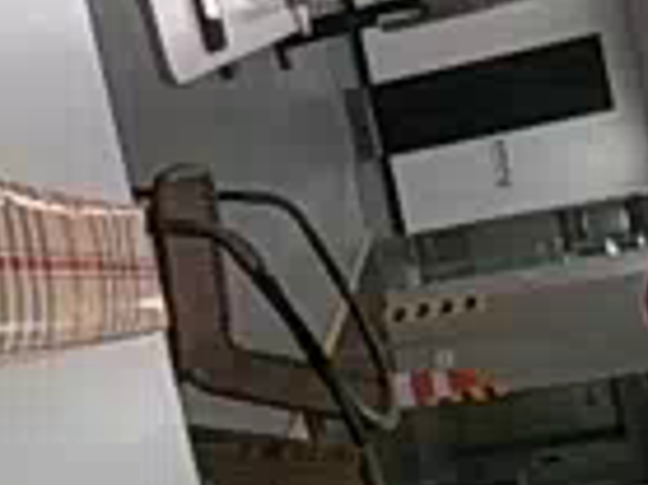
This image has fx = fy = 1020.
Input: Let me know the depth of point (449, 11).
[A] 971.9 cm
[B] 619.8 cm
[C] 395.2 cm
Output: [A]
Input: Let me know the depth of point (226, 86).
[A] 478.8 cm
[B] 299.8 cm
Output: [A]
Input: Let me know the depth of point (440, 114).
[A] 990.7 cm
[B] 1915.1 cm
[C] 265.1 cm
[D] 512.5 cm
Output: [A]
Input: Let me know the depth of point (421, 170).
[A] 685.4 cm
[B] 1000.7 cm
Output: [B]
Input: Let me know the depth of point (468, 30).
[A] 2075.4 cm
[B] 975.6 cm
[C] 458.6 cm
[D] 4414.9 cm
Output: [B]
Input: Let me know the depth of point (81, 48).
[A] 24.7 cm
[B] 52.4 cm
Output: [B]
